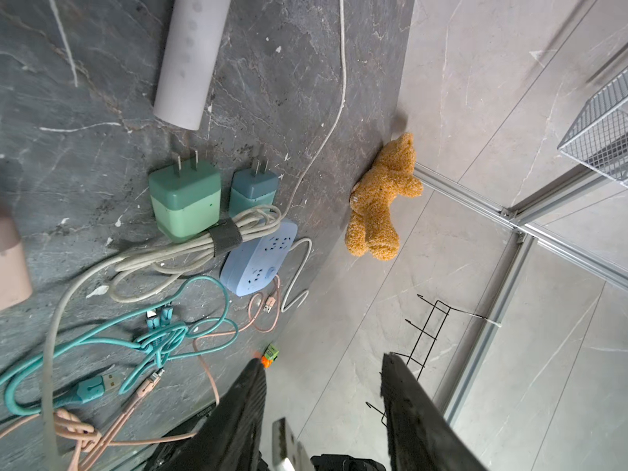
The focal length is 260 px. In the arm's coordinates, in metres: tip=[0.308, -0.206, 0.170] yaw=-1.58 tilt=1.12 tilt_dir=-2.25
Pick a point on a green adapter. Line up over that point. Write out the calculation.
Green adapter: pixel (185, 187)
Where the gripper would land: (64, 182)
Error right in the picture ≈ 0.040 m
Error up in the picture ≈ -0.031 m
Picture right, in the arm's axes = (cos(yaw), sin(yaw)) = (cos(-1.58), sin(-1.58)) = (-0.009, -1.000)
Picture up, in the arm's axes = (-sin(yaw), cos(yaw)) = (1.000, -0.009)
Move = error right × picture right + error up × picture up = 0.040 × (-0.009, -1.000) + (-0.031) × (1.000, -0.009) = (-0.031, -0.040) m
New position = tip + move = (0.308, -0.206) + (-0.031, -0.040) = (0.277, -0.246) m
Length of the move = √((-0.031)² + (-0.040)²) = 0.051 m
Lined up to begin with (within 0.02 m)? 0.051 ≥ 0.02, so no
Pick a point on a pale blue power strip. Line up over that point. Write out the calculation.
Pale blue power strip: pixel (256, 259)
Where the gripper would land: (64, 182)
Error right in the picture ≈ 0.056 m
Error up in the picture ≈ -0.172 m
Picture right, in the arm's axes = (cos(yaw), sin(yaw)) = (cos(-1.58), sin(-1.58)) = (-0.009, -1.000)
Picture up, in the arm's axes = (-sin(yaw), cos(yaw)) = (1.000, -0.009)
Move = error right × picture right + error up × picture up = 0.056 × (-0.009, -1.000) + (-0.172) × (1.000, -0.009) = (-0.173, -0.054) m
New position = tip + move = (0.308, -0.206) + (-0.173, -0.054) = (0.135, -0.260) m
Length of the move = √((-0.173)² + (-0.054)²) = 0.181 m
Lined up to begin with (within 0.02 m)? 0.181 ≥ 0.02, so no
